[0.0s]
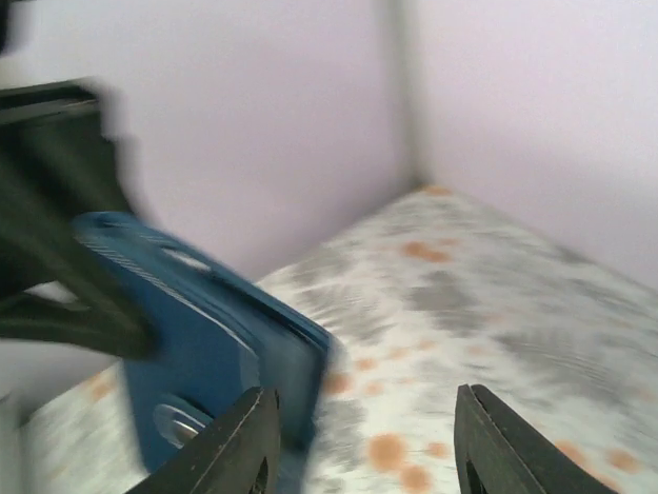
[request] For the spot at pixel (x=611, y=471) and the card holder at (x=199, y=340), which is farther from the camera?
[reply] the spot at pixel (x=611, y=471)
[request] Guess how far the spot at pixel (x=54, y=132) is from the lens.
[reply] 15 cm
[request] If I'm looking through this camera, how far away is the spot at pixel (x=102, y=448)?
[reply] 55 cm
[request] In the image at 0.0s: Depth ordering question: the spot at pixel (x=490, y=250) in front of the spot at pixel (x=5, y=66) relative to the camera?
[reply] no
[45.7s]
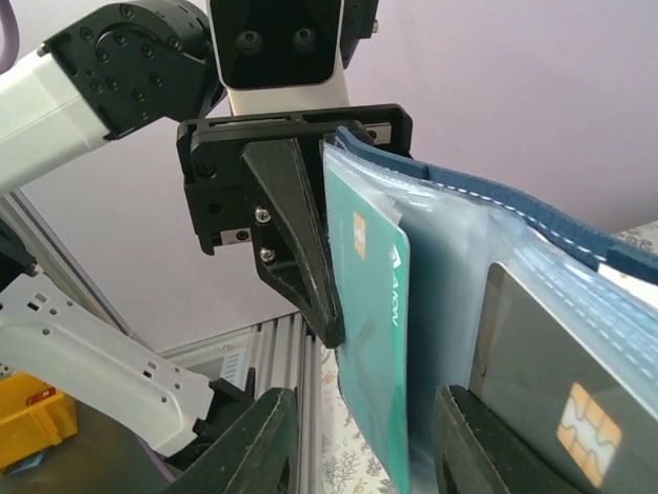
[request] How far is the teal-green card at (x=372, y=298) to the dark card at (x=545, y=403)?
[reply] 5 cm
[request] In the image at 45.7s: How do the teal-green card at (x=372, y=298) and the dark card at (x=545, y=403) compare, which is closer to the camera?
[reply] the dark card
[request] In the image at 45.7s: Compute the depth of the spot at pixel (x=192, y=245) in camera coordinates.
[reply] 71 cm
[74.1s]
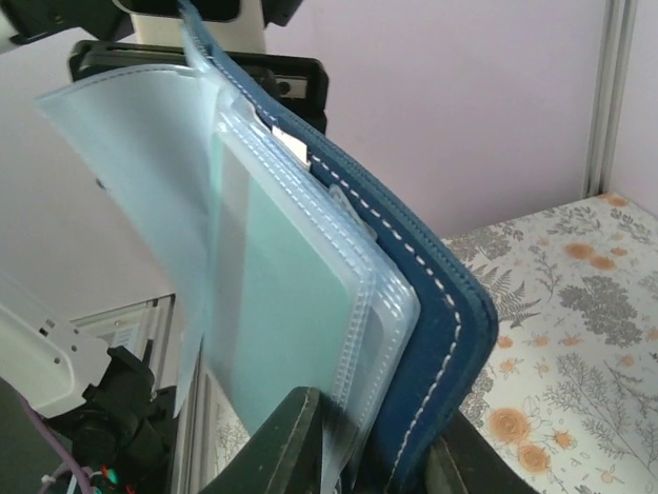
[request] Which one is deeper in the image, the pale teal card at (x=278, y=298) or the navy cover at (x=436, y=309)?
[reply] the pale teal card
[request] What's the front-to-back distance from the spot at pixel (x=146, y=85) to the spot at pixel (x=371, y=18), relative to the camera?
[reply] 49 cm
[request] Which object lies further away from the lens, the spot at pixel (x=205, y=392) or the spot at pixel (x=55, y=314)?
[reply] the spot at pixel (x=205, y=392)
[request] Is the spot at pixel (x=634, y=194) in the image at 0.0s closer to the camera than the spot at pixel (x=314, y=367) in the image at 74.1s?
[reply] no
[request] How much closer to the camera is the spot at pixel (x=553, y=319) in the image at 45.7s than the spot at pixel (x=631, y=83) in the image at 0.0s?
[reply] 39 cm
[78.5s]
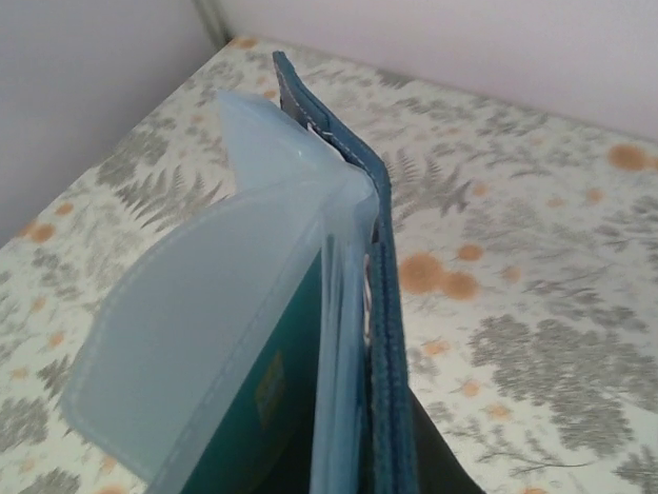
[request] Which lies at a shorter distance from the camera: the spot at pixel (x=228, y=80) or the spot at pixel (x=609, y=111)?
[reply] the spot at pixel (x=609, y=111)
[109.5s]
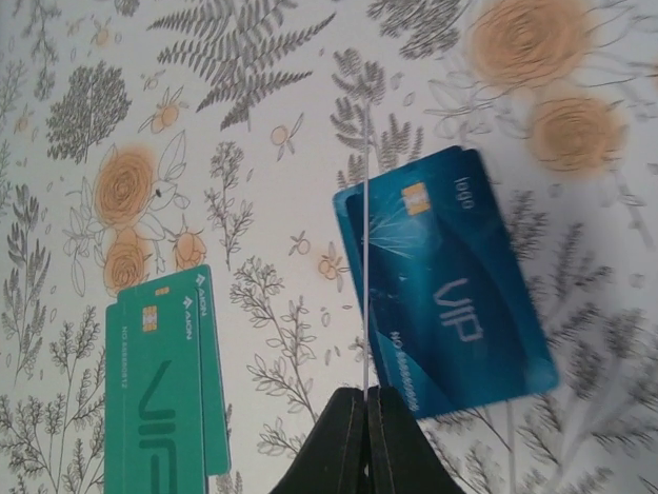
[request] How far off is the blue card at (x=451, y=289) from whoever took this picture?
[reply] 15 cm
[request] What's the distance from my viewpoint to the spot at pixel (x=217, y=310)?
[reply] 20 cm
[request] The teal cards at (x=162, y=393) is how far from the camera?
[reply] 20 cm
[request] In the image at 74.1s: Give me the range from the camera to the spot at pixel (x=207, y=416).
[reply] 56 cm
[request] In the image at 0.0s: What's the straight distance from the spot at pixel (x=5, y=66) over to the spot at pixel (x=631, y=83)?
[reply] 65 cm
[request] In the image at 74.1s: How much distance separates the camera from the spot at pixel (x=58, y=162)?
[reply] 64 cm
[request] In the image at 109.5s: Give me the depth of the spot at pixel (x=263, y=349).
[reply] 18 cm
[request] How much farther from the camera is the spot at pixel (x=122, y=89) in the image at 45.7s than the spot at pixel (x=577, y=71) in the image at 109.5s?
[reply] 10 cm
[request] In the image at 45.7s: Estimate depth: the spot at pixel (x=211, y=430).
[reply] 42 cm
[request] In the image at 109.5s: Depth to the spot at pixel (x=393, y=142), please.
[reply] 17 cm
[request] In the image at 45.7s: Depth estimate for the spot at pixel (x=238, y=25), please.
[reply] 16 cm
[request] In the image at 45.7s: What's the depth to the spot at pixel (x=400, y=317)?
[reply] 9 cm
